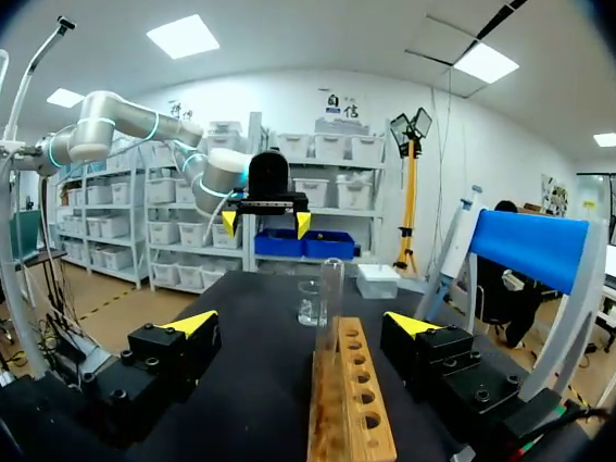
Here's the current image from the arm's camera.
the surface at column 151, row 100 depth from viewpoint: 229 cm.
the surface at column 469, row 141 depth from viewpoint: 228 cm.
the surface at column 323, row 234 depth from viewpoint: 233 cm.
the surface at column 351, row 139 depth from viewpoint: 186 cm.
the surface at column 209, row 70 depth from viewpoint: 212 cm.
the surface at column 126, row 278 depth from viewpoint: 207 cm.
